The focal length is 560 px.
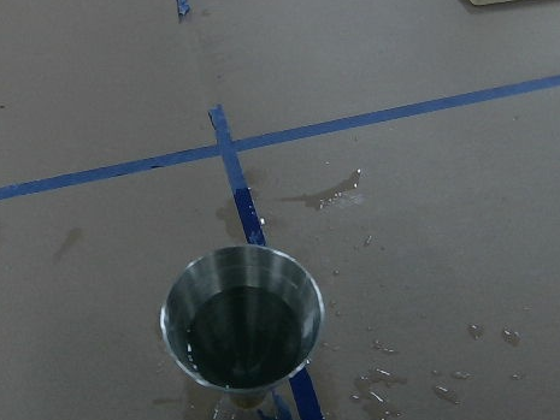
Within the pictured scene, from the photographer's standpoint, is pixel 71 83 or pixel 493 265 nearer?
pixel 493 265

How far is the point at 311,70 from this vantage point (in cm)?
41.3

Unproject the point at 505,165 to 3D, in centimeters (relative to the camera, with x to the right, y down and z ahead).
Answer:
(14.2, -2.8, 35.7)

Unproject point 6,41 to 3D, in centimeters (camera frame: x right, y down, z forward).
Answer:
(-21.4, -13.2, 43.3)

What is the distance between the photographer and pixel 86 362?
0.275 metres

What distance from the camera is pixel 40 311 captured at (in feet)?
0.956

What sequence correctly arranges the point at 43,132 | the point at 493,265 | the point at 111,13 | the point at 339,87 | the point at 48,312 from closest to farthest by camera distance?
the point at 48,312 < the point at 493,265 < the point at 43,132 < the point at 339,87 < the point at 111,13

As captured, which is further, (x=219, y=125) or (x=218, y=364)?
(x=219, y=125)

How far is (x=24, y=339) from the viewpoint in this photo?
0.282m

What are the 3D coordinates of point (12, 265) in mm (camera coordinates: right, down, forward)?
(-149, 31, 308)

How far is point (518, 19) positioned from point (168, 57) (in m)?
0.279

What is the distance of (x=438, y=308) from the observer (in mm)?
296

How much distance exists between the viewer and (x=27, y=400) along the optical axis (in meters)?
0.263

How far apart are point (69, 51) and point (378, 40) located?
0.239 metres

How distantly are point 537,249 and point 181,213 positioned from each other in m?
0.205

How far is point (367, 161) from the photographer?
0.358m

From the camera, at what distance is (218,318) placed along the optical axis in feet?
0.624

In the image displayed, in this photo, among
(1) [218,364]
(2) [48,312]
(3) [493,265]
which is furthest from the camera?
(3) [493,265]

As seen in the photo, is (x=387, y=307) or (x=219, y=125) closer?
(x=387, y=307)

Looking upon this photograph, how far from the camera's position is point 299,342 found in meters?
0.178

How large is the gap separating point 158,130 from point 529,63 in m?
0.275

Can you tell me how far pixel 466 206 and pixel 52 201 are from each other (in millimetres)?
249

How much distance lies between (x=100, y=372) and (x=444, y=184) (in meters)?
0.225
